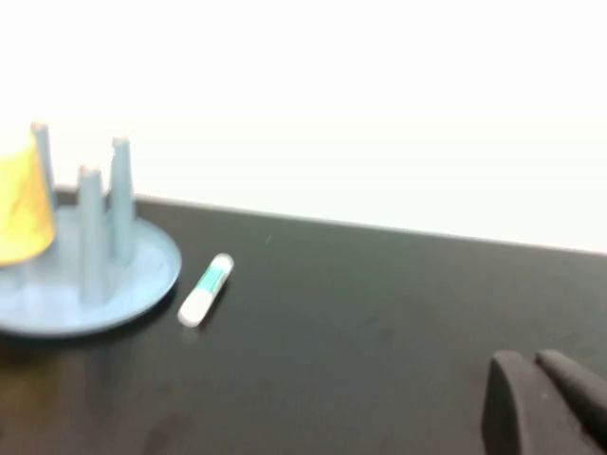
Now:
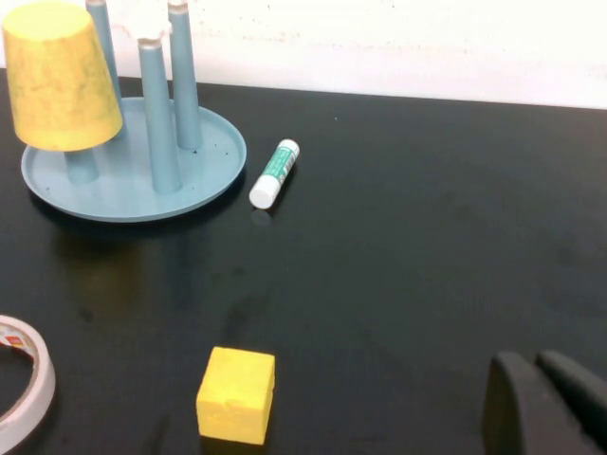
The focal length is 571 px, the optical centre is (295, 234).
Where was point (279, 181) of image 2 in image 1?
[211, 296]
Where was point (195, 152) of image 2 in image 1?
[127, 265]
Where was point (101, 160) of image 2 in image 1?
[29, 272]
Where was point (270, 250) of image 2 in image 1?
[196, 366]
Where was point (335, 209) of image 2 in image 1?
[263, 324]
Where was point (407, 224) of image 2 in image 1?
[332, 340]
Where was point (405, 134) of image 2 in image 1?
[332, 253]
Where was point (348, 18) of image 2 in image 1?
[281, 147]
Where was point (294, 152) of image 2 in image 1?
[228, 266]
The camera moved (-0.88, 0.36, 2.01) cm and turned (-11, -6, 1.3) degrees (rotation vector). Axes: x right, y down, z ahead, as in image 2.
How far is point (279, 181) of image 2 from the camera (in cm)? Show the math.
In image 1: (211, 296)
Lens distortion: small
Without the rotation = (211, 296) rotated by (11, 6, -1.3) degrees = (272, 187)
Parallax in x = 272 − 279 = -7 px, too small to triangulate
Estimated depth ≈ 49.7 cm
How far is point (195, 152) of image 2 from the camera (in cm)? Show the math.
In image 1: (127, 265)
Lens distortion: small
Without the rotation = (127, 265) rotated by (11, 6, -1.3) degrees = (189, 158)
Parallax in x = 189 − 195 = -6 px, too small to triangulate
Estimated depth ≈ 54.7 cm
